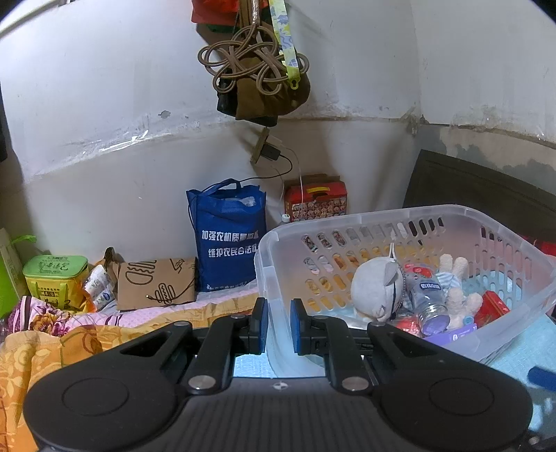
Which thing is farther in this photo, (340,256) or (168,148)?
(168,148)

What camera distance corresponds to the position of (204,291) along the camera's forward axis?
896 millimetres

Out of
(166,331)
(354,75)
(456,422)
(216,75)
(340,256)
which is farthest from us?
(354,75)

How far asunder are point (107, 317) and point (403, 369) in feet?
2.894

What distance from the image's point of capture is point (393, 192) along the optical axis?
4.020 ft

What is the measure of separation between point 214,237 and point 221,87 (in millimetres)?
469

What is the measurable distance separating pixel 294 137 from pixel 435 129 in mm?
759

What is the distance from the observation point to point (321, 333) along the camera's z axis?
97 mm

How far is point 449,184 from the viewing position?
976mm

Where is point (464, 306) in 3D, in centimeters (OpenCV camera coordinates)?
(19.2, 6.0, 21.5)

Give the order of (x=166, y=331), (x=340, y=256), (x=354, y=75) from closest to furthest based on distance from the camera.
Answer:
(x=166, y=331), (x=340, y=256), (x=354, y=75)

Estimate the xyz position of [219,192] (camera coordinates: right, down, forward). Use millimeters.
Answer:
(-208, -192, 865)

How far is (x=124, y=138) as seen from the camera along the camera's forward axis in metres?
0.711

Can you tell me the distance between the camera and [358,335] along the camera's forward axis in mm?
90

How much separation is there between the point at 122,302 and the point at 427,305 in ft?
3.011

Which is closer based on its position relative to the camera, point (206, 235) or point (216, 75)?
point (216, 75)

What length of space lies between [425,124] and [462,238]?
1.150 m

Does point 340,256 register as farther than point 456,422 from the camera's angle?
Yes

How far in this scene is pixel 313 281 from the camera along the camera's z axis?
0.898 ft

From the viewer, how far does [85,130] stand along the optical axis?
2.092 ft

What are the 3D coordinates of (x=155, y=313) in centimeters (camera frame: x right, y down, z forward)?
(-39.9, 20.9, 74.8)

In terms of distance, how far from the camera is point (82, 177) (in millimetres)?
701

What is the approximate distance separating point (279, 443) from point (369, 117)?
121.7 centimetres
